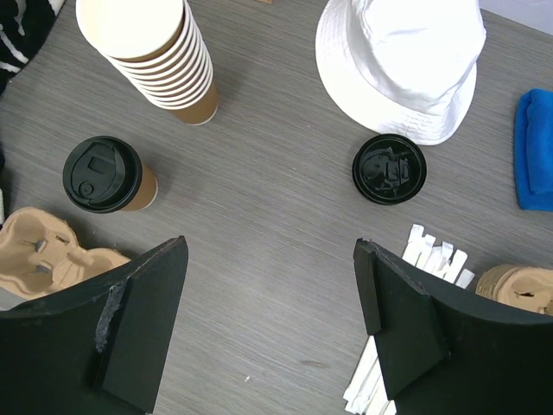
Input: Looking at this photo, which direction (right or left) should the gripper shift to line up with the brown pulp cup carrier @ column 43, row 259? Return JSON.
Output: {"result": "left"}
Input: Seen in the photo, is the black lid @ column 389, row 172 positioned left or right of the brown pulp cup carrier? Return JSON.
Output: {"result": "right"}
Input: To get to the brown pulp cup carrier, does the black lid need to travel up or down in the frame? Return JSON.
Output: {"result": "down"}
